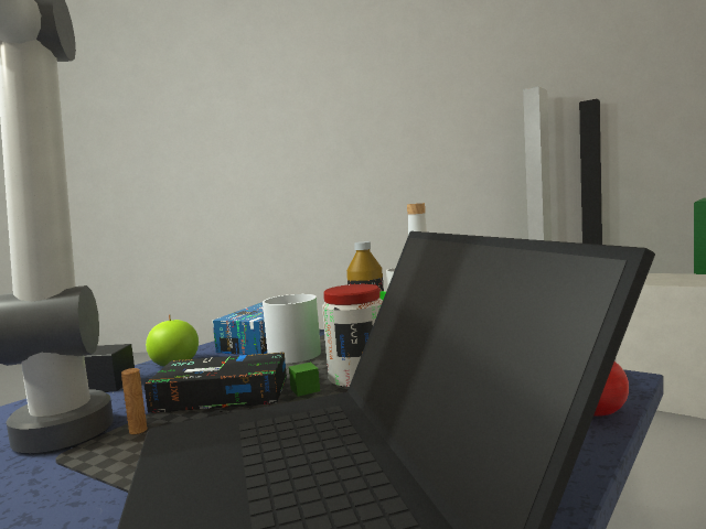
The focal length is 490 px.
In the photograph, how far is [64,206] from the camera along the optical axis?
1.869ft

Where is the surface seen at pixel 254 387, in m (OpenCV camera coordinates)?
(-0.122, 0.152, 0.609)

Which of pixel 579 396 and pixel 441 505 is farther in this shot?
pixel 441 505

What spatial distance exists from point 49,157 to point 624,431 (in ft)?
2.218

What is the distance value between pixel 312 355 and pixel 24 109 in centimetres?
49.7

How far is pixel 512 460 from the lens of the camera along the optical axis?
309mm

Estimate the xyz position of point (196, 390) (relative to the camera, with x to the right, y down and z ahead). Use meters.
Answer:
(-0.193, 0.156, 0.610)

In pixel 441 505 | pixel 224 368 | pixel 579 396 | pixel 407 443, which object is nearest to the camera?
pixel 579 396

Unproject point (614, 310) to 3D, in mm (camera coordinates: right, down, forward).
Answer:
(148, 26, 279)

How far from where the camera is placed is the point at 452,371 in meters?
0.406

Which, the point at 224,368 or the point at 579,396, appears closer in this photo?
the point at 579,396

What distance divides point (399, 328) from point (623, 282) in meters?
0.275

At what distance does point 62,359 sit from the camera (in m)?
0.546

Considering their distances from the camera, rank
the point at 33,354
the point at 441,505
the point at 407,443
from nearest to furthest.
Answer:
the point at 441,505
the point at 407,443
the point at 33,354

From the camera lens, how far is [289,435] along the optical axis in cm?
49.3

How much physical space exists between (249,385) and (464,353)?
31.2 cm

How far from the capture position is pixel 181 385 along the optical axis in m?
0.609

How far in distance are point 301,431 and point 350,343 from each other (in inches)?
5.94

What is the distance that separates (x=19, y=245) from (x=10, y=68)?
0.199m

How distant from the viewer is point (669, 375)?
1982mm

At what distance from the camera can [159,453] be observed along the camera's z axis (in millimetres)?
479

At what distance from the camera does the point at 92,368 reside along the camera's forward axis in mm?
706
